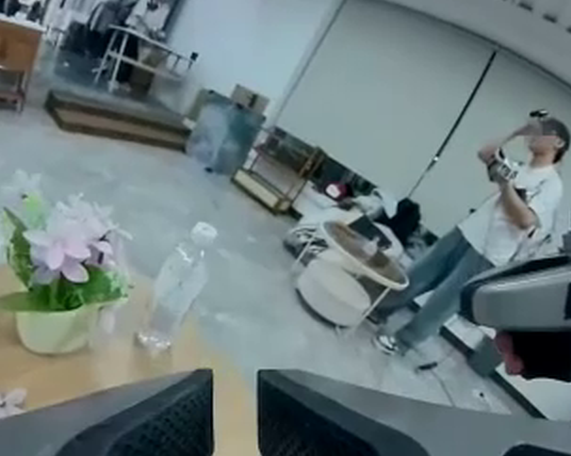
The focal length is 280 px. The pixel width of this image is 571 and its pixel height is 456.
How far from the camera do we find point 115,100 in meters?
2.66

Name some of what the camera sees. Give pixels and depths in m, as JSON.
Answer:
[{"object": "flowers", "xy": [66, 251], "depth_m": 0.257}]

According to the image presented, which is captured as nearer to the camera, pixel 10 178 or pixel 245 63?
pixel 10 178

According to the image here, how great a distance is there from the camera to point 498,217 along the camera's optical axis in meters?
1.32

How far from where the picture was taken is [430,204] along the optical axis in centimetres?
270.0

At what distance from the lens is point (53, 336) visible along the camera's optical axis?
27.7 cm

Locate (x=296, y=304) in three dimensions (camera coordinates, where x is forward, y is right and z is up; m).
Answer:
(1.662, 0.073, -0.448)

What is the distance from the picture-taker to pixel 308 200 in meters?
2.99

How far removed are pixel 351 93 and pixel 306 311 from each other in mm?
2360

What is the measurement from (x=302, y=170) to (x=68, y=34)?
23.153 ft

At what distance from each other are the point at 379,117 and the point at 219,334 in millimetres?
2616

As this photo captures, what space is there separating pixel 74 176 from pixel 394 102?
2880 mm

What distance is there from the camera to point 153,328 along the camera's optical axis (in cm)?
37.5

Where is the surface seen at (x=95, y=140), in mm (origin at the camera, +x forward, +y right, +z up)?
(2084, -1625, 781)

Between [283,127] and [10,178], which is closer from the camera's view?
[10,178]

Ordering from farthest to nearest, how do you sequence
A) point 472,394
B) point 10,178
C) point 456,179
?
1. point 456,179
2. point 472,394
3. point 10,178

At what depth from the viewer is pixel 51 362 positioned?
0.28 meters

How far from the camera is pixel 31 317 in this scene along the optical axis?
0.26 metres
